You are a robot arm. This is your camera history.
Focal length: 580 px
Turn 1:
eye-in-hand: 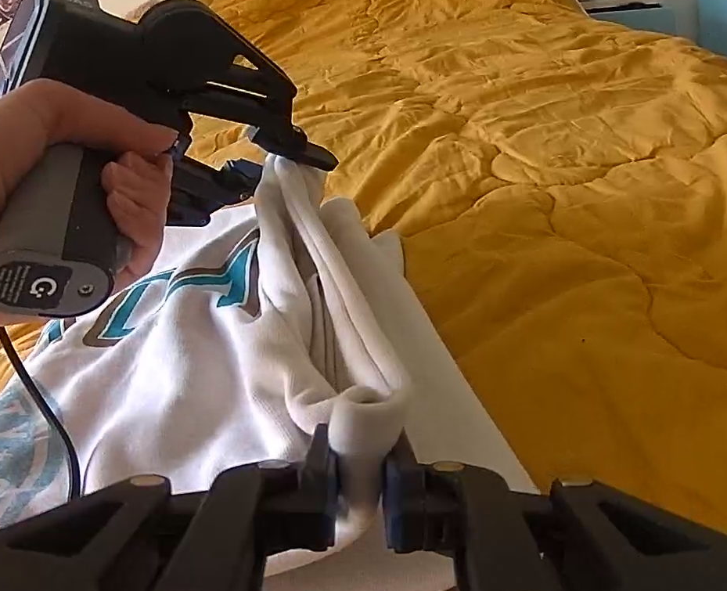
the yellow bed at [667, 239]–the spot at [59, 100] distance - 28.9cm
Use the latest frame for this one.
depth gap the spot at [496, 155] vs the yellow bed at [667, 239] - 15.4cm
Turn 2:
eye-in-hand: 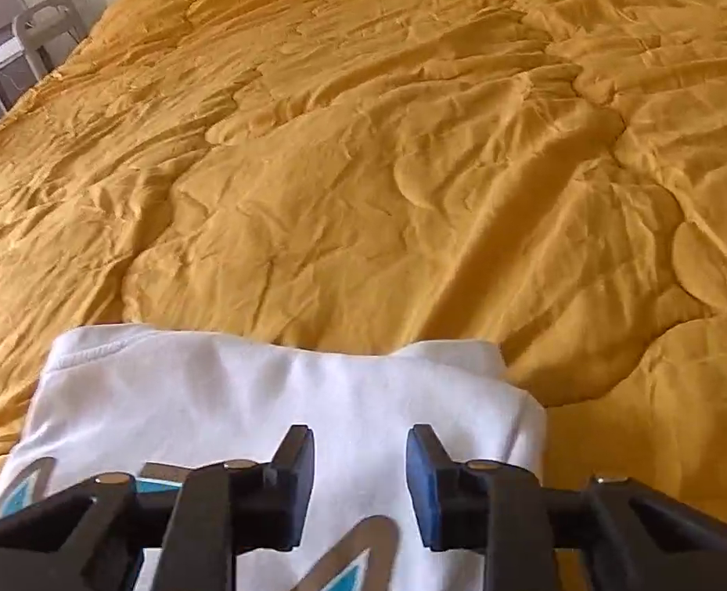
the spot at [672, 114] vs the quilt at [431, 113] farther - the quilt at [431, 113]
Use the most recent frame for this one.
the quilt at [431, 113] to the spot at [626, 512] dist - 36.1cm
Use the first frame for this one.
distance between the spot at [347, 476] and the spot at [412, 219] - 27.7cm
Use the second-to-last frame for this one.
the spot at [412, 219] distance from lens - 37.1cm
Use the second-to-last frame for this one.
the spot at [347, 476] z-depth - 10.9cm
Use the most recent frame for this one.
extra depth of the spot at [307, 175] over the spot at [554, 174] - 8.1cm
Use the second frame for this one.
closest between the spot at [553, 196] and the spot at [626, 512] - the spot at [626, 512]
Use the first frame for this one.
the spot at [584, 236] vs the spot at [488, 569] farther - the spot at [584, 236]
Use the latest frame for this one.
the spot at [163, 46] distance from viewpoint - 112.6cm
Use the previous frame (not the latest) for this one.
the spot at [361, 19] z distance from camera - 128.9cm
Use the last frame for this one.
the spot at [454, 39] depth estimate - 50.4cm
